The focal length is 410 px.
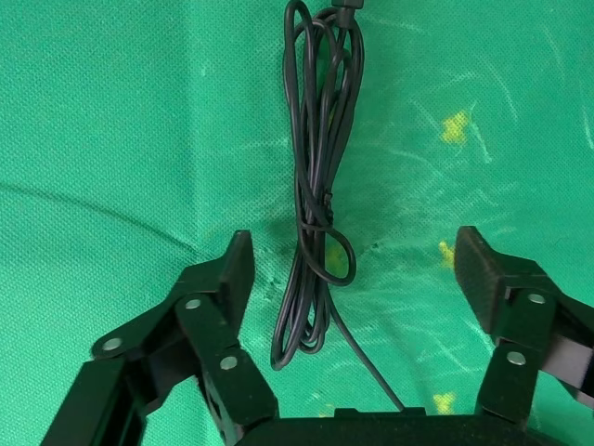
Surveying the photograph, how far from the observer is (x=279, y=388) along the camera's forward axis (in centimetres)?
17.8

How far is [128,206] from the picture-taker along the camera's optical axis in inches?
6.18

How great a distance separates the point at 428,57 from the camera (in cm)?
16.5

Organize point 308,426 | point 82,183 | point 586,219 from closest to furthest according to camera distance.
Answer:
point 308,426
point 82,183
point 586,219

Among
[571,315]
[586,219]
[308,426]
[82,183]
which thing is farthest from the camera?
[586,219]

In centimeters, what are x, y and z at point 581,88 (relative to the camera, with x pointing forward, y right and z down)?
(17.8, 13.3, -6.3)

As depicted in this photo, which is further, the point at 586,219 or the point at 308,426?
the point at 586,219

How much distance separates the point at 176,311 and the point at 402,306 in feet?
0.355

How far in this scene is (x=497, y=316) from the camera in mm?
117

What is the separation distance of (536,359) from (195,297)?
86mm

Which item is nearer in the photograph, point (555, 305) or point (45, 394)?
point (555, 305)

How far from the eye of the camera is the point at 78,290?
159 millimetres

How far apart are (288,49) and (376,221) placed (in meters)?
0.077

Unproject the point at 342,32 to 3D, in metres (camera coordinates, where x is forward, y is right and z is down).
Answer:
(0.149, 0.017, -0.070)

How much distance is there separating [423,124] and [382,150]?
2.1 cm

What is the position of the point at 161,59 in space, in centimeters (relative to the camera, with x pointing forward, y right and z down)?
(15.1, -4.8, -5.9)

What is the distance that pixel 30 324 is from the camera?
6.25 inches

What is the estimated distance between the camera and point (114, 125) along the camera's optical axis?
152mm

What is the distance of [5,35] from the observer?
0.143m

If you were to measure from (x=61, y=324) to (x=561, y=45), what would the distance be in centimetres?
24.0

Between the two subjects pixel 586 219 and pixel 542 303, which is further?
pixel 586 219

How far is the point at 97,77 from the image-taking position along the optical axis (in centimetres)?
14.9

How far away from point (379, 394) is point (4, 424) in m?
0.153
